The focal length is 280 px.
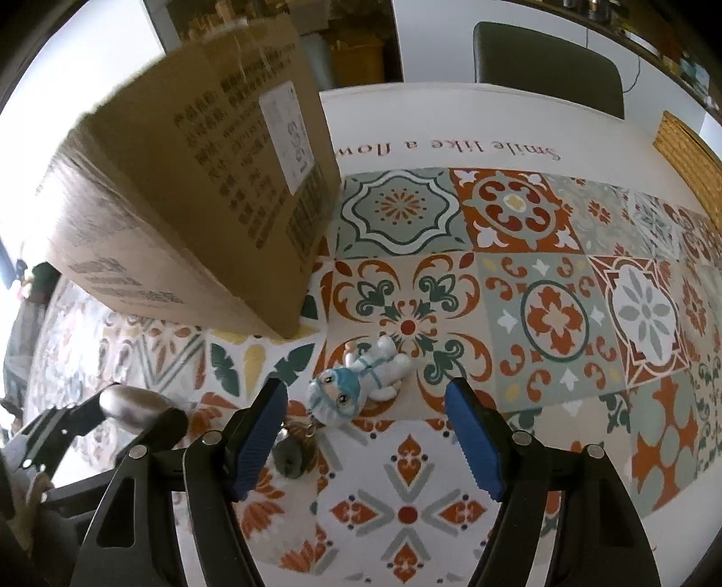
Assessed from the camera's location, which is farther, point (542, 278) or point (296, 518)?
point (542, 278)

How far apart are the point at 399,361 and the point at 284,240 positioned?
8.3 cm

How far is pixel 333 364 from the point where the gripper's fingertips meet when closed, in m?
0.03

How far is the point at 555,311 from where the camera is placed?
14.1 cm

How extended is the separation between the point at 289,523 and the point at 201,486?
0.09 meters

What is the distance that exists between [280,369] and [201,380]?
0.06m

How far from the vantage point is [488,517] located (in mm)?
98

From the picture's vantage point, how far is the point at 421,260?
0.17 meters

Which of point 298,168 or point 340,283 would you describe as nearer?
point 298,168

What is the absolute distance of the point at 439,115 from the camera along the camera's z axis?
0.900 feet

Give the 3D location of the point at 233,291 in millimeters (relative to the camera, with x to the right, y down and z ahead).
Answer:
(-55, -8, 107)

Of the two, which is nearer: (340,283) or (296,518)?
(296,518)

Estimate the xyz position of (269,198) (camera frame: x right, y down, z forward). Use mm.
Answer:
(-44, -52, 115)

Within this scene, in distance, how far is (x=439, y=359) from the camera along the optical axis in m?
0.14

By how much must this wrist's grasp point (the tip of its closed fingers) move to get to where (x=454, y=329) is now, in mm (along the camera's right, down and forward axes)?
(48, -26, 18)

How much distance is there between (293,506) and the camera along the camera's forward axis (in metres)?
0.12

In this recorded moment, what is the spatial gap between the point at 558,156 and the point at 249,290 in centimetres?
32.1

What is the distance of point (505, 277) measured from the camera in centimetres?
15.7

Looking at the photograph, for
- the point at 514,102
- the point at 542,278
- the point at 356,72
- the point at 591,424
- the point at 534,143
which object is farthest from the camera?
the point at 356,72

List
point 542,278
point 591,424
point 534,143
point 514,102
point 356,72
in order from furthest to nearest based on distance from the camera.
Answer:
point 356,72, point 514,102, point 534,143, point 542,278, point 591,424

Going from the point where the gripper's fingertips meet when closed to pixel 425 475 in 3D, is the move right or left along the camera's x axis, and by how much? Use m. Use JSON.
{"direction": "right", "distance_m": 0.028}

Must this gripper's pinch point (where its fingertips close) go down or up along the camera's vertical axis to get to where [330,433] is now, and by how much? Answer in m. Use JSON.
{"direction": "down", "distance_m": 0.026}

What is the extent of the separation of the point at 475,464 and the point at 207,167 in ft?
0.45

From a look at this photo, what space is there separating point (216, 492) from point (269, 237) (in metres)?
0.11

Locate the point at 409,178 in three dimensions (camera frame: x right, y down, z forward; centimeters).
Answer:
(3.7, -11.2, 21.5)

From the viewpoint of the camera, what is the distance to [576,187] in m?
0.19

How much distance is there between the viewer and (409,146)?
0.794 ft
